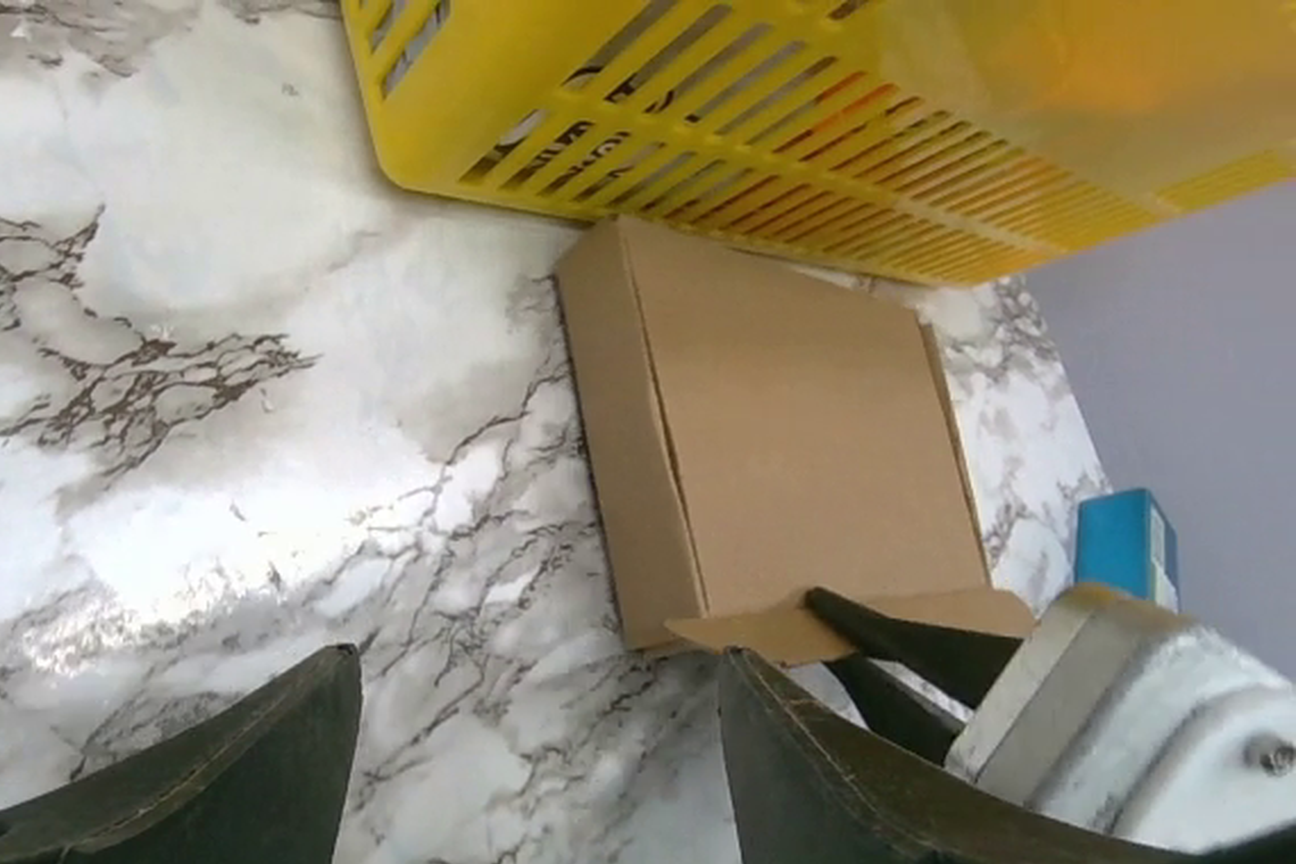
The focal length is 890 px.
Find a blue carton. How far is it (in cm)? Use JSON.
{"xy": [1126, 551], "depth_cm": 52.9}
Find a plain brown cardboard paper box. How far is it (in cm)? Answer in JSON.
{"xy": [774, 430], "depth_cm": 29.8}
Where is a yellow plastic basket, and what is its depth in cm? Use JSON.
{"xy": [935, 142], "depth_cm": 28.5}
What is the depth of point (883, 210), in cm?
34.3
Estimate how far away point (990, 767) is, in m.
0.134
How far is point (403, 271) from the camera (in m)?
0.260
